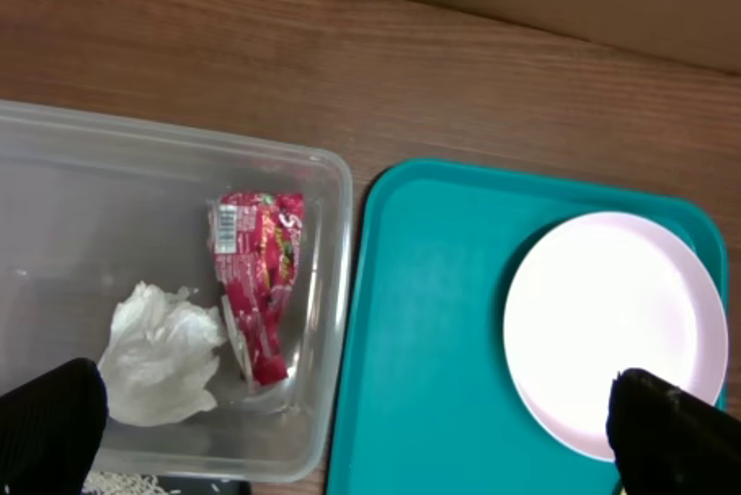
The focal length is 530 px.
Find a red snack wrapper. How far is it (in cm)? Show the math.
Position in the image: (253, 218)
Edge pixels: (257, 193), (257, 386)
Span in the image = 386 - 193 = 193 px
True span ≈ 13.0 cm
Depth = focal length * true span / span in the image = 530 * 13.0 / 193 = 35.7 cm
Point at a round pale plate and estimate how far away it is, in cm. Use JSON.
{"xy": [612, 301], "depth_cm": 43.1}
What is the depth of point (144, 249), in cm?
39.0
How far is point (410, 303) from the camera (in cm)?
41.1
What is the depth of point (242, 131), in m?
0.418
